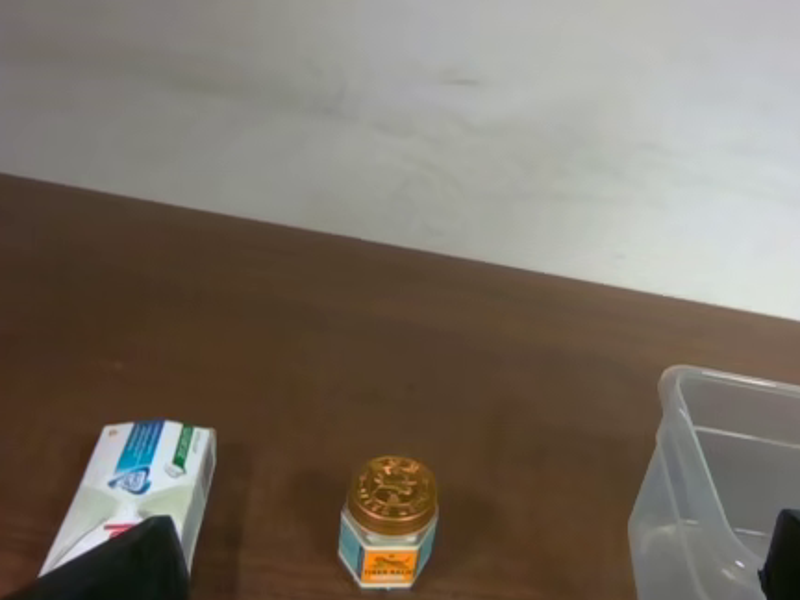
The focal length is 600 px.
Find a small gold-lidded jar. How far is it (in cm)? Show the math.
Position in the image: (391, 506)
Edge pixels: (384, 587), (394, 456)
Apparent size = sqrt((394 - 384)^2 + (587 - 456)^2) = 131 px
True size ≈ 5.9 cm
Depth = focal length * true size / apparent size = 600 * 5.9 / 131 = 27.0 cm
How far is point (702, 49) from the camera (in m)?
0.523
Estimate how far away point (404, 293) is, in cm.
53.4
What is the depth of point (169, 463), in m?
0.277
